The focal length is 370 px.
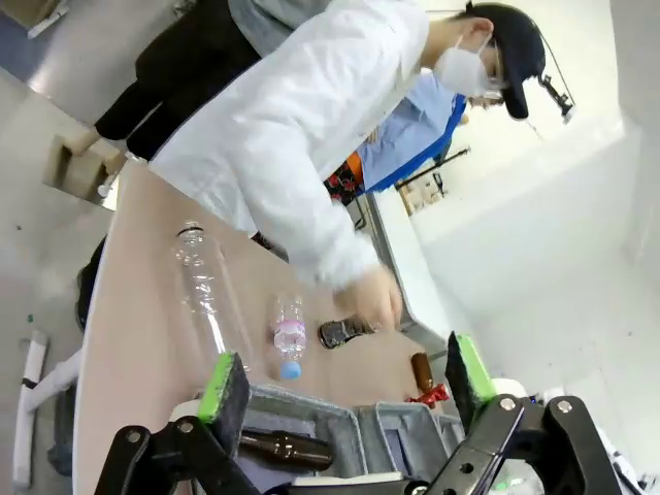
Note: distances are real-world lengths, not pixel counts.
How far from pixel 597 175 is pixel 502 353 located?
1959 mm

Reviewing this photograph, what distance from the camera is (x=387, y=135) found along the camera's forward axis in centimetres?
152.8

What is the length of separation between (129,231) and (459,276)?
101.19 inches

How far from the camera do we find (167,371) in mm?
419

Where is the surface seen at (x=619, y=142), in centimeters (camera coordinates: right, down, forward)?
(186.4, -71.8, 183.0)

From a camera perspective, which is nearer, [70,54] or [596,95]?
[70,54]

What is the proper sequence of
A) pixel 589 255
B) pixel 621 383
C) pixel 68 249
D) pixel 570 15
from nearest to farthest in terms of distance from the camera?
1. pixel 68 249
2. pixel 570 15
3. pixel 621 383
4. pixel 589 255

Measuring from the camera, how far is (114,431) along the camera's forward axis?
0.32 meters

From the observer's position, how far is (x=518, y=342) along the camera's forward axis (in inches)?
127.70

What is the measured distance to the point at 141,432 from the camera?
0.283 feet

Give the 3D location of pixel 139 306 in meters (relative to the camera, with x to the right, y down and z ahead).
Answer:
(-0.244, 0.067, 0.431)

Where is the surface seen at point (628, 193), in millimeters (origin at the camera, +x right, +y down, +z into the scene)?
(2364, -481, 2276)

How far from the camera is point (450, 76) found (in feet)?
2.17

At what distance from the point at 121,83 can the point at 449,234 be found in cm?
215.4

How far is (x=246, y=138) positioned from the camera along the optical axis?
491mm

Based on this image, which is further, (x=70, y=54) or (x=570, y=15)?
(x=570, y=15)

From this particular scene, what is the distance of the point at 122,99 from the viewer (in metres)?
1.24

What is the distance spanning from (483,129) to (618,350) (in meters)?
2.56

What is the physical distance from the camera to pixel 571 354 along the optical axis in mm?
2876

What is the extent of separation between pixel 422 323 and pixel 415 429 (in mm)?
731

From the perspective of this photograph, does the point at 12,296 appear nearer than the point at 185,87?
Yes

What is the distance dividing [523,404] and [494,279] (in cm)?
305.5

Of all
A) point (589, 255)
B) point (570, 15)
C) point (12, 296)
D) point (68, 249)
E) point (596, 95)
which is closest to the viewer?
point (12, 296)
